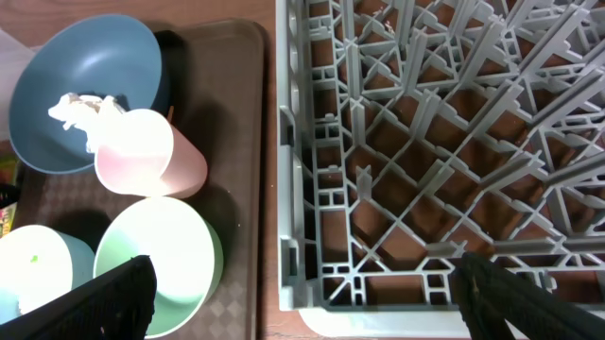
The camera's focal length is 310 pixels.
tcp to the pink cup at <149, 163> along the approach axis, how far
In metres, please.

0.198 metres

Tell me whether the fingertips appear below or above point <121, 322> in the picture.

above

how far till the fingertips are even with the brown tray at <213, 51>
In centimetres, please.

33.5 centimetres

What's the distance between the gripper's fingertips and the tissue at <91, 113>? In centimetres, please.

36.7 centimetres

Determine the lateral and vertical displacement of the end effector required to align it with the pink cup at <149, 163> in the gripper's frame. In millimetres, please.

left 146 millimetres / down 48 millimetres

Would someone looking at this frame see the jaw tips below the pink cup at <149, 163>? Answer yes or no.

yes

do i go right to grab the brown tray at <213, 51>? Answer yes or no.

no

